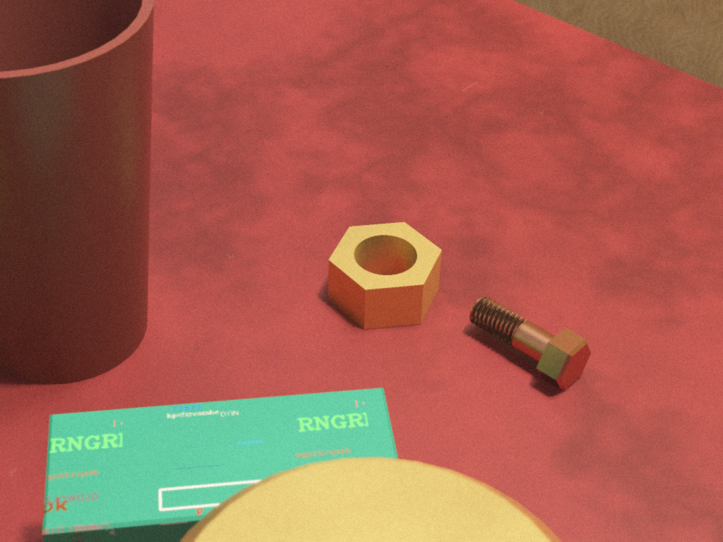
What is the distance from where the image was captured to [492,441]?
379 millimetres

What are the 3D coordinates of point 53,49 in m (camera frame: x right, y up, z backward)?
(-0.091, 0.065, -0.383)

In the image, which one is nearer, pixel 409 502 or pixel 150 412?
pixel 409 502

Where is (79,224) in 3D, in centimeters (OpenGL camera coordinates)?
(-7.6, 1.3, -35.1)

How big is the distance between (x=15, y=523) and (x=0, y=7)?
0.146 m

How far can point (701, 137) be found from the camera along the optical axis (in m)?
0.503

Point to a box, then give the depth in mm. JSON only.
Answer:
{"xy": [193, 459], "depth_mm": 310}

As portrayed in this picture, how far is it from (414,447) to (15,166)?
137mm

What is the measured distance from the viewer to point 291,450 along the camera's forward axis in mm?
313

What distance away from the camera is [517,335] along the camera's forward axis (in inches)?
15.67

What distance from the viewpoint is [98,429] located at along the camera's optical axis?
1.040ft

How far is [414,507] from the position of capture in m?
0.219

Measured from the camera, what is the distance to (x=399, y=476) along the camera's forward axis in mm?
224

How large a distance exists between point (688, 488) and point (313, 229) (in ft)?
0.522

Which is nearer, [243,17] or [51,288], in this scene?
[51,288]

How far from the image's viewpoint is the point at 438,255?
0.417 m

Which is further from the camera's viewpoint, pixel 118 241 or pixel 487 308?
pixel 487 308

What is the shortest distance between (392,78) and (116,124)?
0.211 meters
